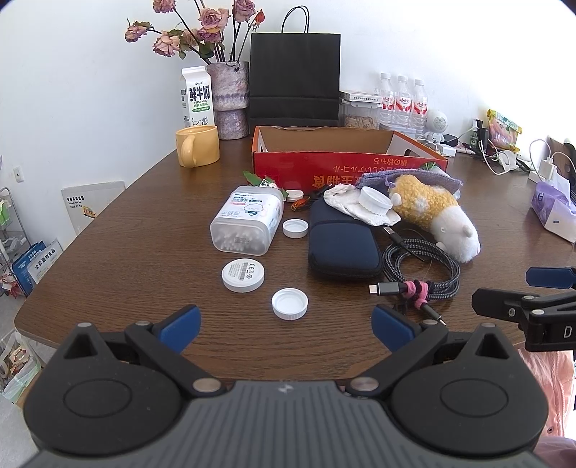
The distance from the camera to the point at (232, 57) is 60.4 cm.
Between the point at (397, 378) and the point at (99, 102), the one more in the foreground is the point at (397, 378).
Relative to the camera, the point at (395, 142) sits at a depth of 56.4 cm.
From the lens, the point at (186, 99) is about 62.0 cm away.
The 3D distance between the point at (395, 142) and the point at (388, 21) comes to 48.3 cm.
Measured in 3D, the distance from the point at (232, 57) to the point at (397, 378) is 78.8 cm.
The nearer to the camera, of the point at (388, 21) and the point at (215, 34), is the point at (215, 34).
